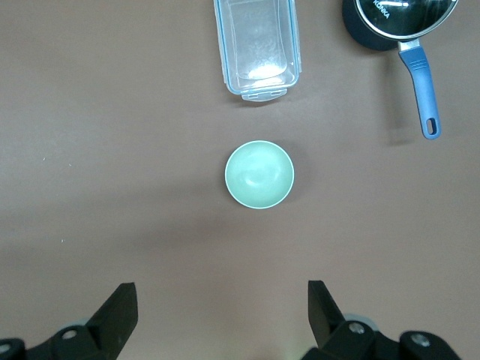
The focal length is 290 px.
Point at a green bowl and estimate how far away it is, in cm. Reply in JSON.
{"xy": [259, 170], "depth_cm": 60.5}
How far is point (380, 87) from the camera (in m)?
0.572
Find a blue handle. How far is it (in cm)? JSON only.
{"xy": [414, 58], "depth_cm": 48.7}
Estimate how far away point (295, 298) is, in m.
0.643
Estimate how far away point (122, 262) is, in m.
0.652
